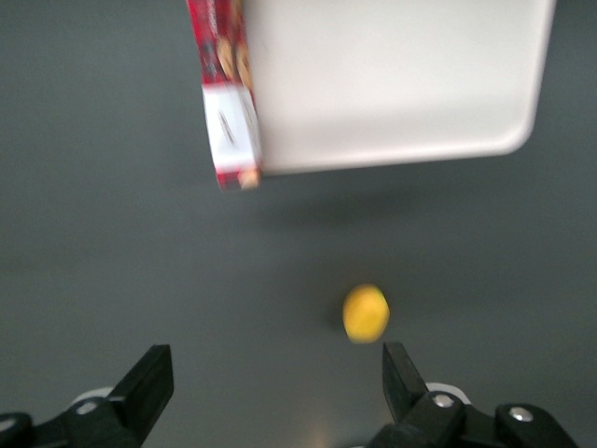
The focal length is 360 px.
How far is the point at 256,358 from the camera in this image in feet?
1.75

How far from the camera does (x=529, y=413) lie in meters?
0.09

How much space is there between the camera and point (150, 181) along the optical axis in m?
0.42

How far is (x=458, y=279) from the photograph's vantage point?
504 mm

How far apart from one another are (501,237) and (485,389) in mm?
270

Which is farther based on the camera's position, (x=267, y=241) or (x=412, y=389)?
(x=267, y=241)

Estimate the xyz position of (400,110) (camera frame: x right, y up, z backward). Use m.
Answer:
(0.109, 0.130, -0.397)

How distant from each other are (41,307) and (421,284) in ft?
1.69

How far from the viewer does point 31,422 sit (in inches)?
4.07

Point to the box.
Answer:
(227, 104)

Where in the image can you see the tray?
(393, 76)

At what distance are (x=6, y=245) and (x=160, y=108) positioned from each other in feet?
0.87

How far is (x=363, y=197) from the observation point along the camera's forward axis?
44.6 centimetres

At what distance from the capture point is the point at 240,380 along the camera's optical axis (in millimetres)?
548

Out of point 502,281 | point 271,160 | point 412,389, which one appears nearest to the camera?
point 412,389

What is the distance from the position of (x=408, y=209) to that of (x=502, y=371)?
1.082ft

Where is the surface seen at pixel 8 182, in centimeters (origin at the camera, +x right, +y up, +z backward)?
(-33.5, 5.3, -41.2)

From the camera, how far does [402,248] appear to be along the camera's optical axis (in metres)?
0.48

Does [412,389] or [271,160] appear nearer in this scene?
[412,389]
